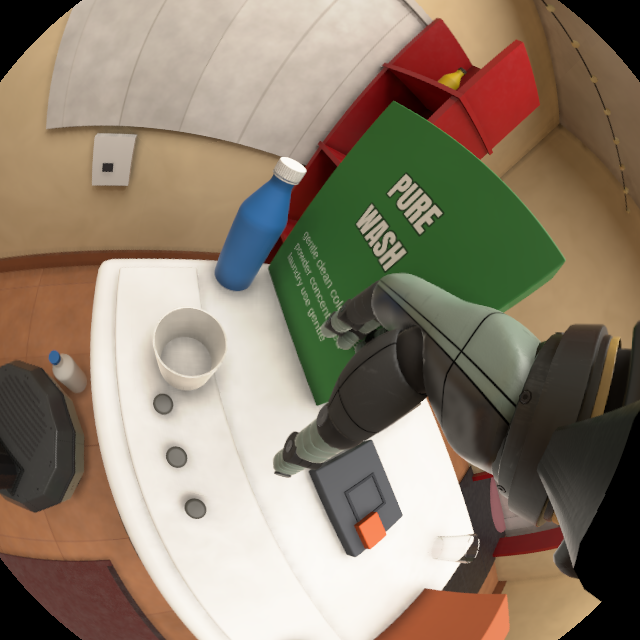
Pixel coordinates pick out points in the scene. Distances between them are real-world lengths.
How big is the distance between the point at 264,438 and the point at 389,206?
0.321 m

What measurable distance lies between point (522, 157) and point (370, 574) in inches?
109.91

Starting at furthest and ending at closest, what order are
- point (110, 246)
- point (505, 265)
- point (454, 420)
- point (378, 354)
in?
1. point (110, 246)
2. point (505, 265)
3. point (378, 354)
4. point (454, 420)

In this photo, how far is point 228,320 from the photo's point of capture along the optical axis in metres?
0.346

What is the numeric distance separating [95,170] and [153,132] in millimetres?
288

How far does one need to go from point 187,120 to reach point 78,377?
109.6cm

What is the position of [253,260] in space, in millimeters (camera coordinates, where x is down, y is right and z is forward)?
(-85, -94, 326)

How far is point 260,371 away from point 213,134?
963 mm

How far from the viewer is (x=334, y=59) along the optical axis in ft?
1.757

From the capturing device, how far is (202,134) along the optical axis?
0.677 m

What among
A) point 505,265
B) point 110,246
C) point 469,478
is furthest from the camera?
point 469,478

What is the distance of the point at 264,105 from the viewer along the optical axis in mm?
665

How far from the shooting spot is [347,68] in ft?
1.913

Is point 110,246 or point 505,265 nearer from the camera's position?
point 505,265

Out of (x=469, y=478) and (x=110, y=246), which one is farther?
(x=469, y=478)

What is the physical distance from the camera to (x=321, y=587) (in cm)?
18.4

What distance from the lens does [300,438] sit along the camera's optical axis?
0.129 metres

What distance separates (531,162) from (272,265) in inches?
98.65

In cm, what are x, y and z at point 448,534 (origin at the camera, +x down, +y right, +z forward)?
(48.6, 29.1, 33.3)

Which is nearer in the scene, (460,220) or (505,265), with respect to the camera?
(505,265)

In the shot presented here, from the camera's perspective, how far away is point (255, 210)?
0.877ft

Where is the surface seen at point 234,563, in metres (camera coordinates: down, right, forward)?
(0.276, -0.097, 0.159)

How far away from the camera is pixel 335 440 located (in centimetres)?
10.8
